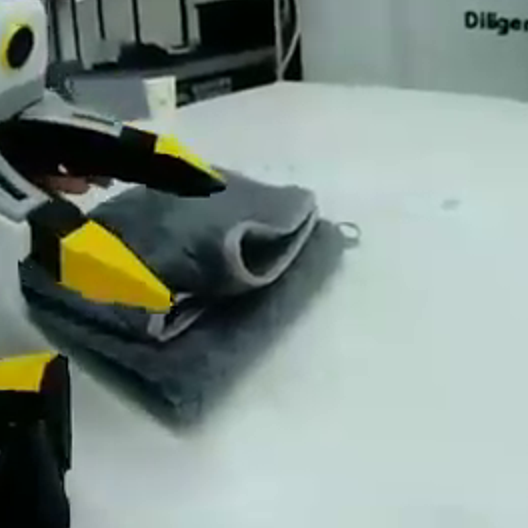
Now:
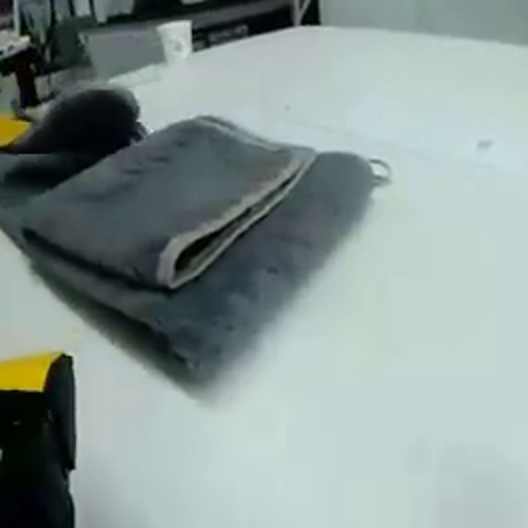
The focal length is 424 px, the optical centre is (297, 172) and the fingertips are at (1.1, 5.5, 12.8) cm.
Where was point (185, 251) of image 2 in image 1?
[174, 306]
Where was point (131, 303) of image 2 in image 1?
[122, 352]
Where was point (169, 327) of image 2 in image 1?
[158, 375]
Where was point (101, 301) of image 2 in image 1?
[93, 348]
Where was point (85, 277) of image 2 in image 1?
[79, 329]
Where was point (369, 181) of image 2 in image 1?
[340, 242]
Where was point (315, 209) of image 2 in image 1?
[290, 270]
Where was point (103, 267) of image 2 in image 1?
[97, 321]
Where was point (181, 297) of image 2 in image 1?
[169, 349]
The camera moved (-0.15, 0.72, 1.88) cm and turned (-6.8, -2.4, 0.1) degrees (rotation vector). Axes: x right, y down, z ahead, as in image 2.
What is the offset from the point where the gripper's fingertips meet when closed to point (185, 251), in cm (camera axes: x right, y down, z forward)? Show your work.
Same point in image 1: (174, 306)
Lens distortion: too large to triangulate
Estimated depth ≈ 18.5 cm
Right of the camera ≈ -5.1 cm
Down from the camera ≈ 3.5 cm
Offset = (right, down, depth) − fingertips = (-5.1, 3.5, 18.5) − (1.1, 5.5, 12.8) = (-6.2, -2.0, 5.7) cm
Between the fingers? no
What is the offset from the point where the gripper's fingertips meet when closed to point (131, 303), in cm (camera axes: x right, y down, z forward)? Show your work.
Same point in image 1: (122, 352)
Lens distortion: too large to triangulate
Estimated depth ≈ 17.4 cm
Right of the camera ≈ -7.5 cm
Down from the camera ≈ 5.9 cm
Offset = (right, down, depth) − fingertips = (-7.5, 5.9, 17.4) − (1.1, 5.5, 12.8) = (-8.6, 0.4, 4.6) cm
Between the fingers? no
